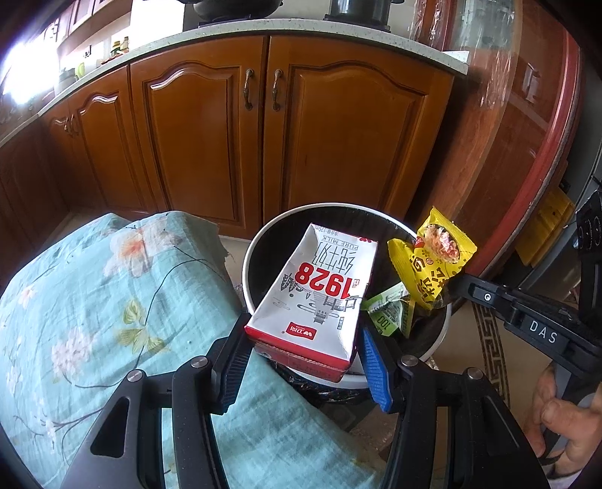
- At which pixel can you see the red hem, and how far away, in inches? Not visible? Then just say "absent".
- absent
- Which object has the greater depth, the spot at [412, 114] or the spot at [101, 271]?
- My answer is the spot at [412, 114].
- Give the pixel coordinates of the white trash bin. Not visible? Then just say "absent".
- [248, 259]
